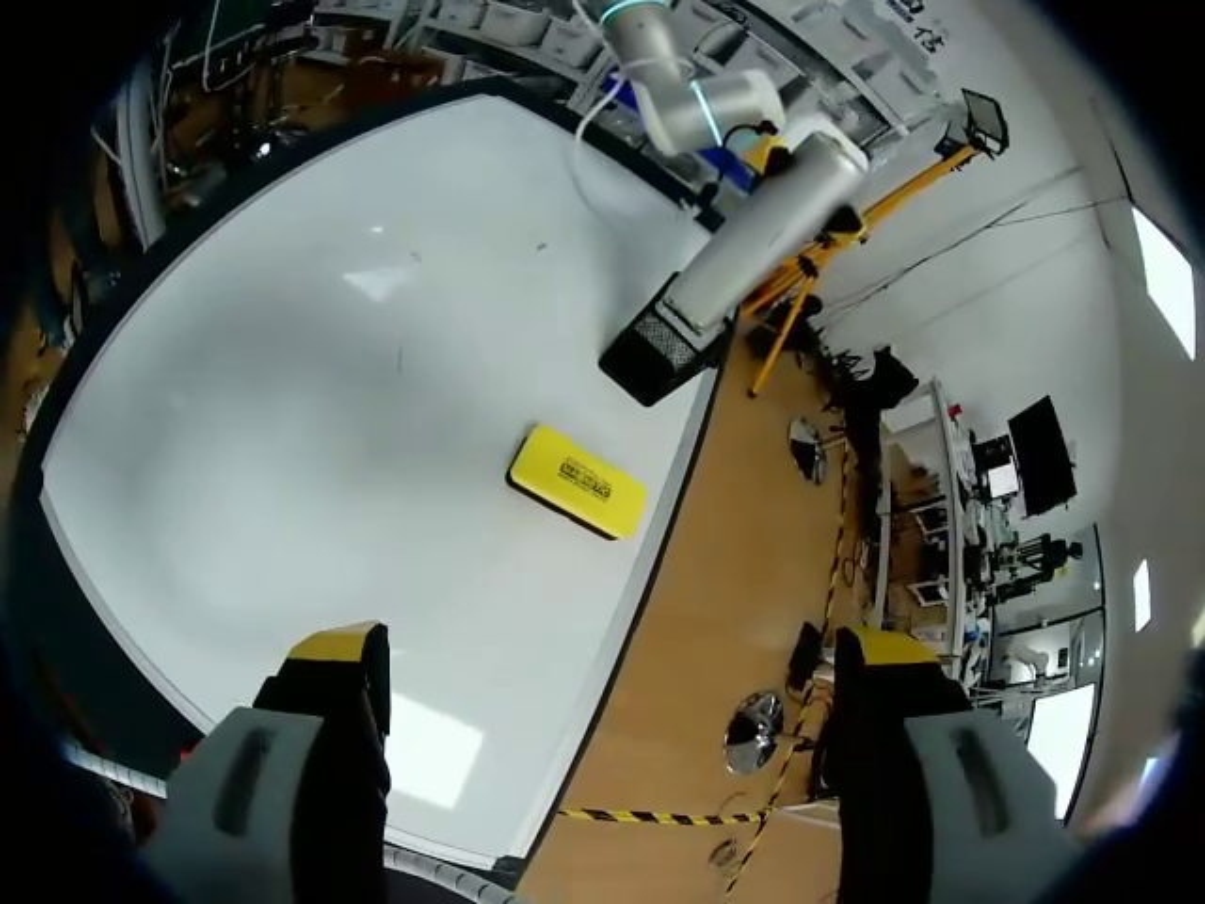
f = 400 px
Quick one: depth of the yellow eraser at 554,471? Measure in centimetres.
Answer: 30.0 centimetres.
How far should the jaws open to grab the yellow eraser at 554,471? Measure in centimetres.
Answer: 5.0 centimetres.
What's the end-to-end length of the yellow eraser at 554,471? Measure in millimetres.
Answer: 110 millimetres.
